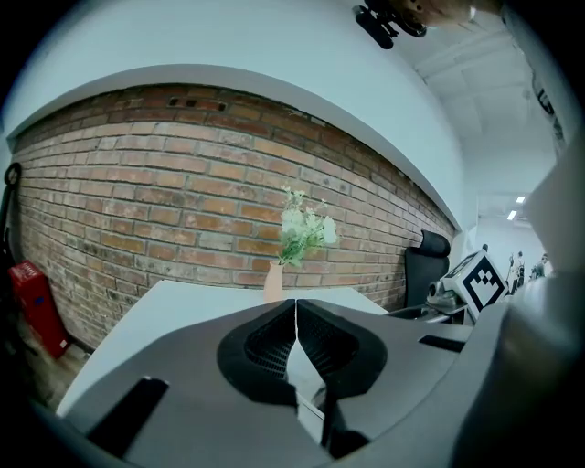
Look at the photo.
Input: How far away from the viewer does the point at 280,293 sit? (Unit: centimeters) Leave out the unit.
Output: 42.0
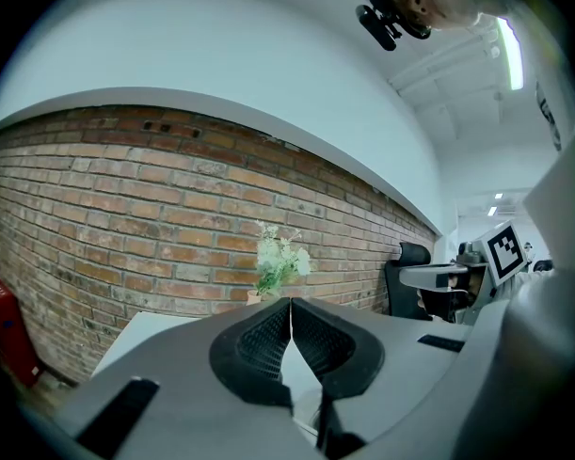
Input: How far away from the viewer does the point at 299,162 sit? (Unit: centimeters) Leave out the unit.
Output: 55.4
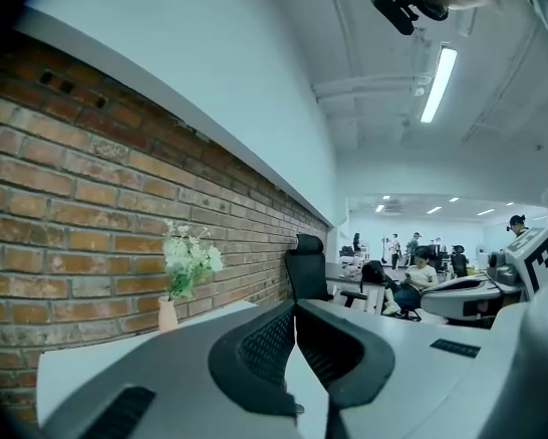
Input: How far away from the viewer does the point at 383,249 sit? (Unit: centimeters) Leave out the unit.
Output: 363.2
